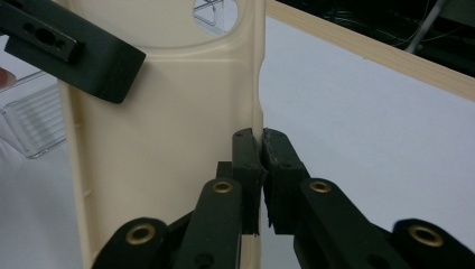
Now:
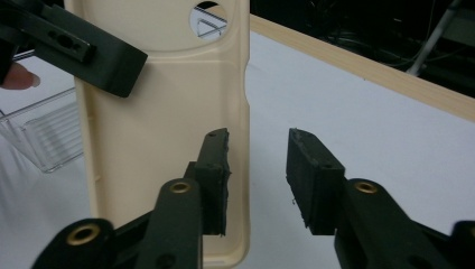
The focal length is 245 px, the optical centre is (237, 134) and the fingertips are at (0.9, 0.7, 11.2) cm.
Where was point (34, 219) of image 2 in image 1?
[19, 209]
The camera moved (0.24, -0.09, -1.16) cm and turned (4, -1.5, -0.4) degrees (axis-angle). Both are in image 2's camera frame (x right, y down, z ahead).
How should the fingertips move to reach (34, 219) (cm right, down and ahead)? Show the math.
In image 1: (19, 209)
Lens distortion: small
Without the rotation = (19, 209) rotated by (-4, 1.5, 0.4) degrees = (25, 225)
Parallax in x = 25 - 34 = -9 px, too small to triangulate
Depth ≈ 20.6 cm
Right of the camera ≈ -17.3 cm
Down from the camera ≈ 7.2 cm
Offset = (right, down, depth) - fingertips = (-17.3, 7.2, 20.6) - (0.9, 0.7, 11.2) = (-18.2, 6.5, 9.4) cm
Between the fingers? no
